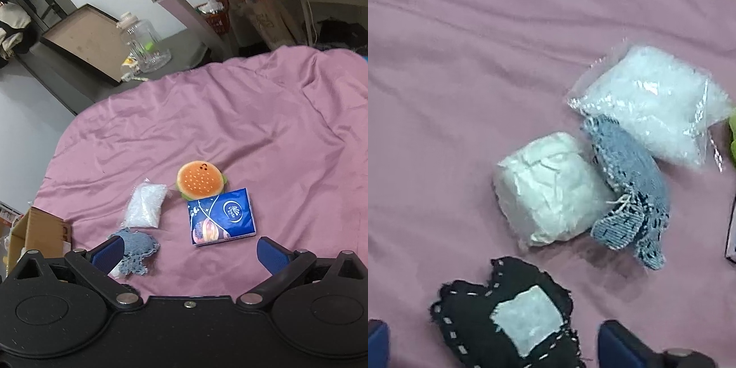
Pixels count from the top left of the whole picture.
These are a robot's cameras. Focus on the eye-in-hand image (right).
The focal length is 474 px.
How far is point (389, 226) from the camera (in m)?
0.196
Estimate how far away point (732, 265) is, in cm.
22.2
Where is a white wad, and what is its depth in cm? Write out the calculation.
Pixel: (551, 190)
Opposite edges: (523, 146), (577, 236)
Span in the image = √((577 − 523)² + (236 − 146)²) = 105 px
True span ≈ 4.3 cm
Distance from the camera = focal length × true span ÷ span in the image = 474 × 4.3 ÷ 105 = 19.4 cm
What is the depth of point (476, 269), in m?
0.194
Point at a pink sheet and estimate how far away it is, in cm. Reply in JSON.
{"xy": [469, 3], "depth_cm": 25.5}
